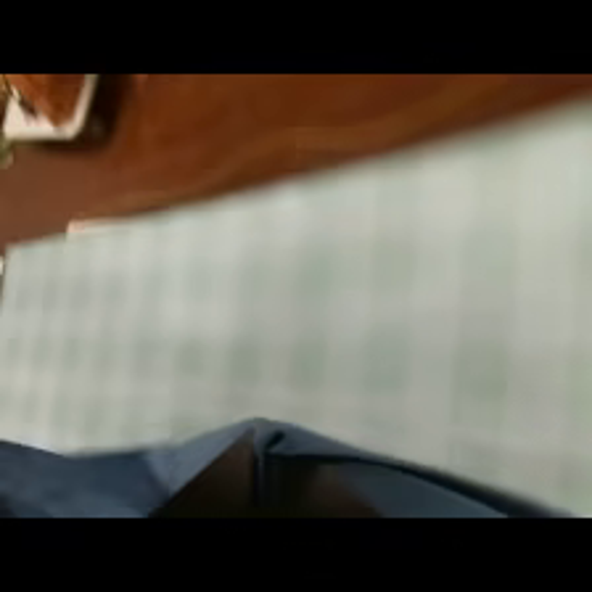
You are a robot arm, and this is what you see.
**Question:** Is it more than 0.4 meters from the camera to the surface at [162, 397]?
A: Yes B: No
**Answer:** A

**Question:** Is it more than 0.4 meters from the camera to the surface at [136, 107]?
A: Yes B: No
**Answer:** A

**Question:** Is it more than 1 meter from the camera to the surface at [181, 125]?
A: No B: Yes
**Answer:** A

